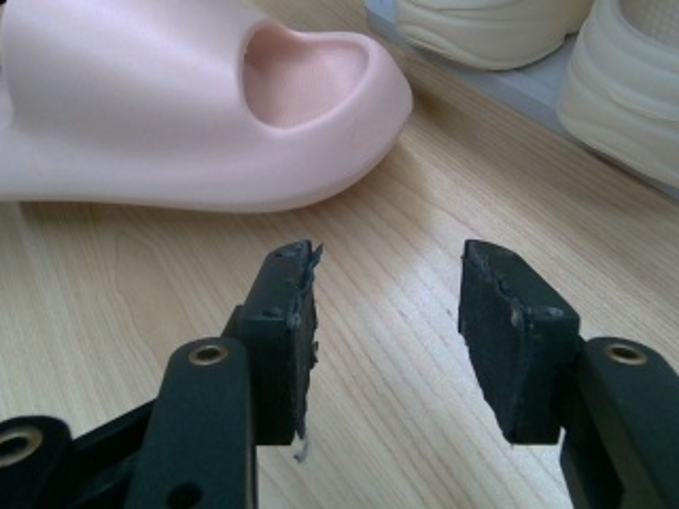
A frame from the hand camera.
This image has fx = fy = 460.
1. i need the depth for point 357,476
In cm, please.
15.6 cm.
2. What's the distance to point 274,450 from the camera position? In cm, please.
16.7 cm.
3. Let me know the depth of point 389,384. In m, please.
0.169 m.
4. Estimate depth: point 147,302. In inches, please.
8.4 in.
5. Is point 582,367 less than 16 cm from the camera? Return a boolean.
True
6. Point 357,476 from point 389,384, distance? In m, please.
0.033 m.
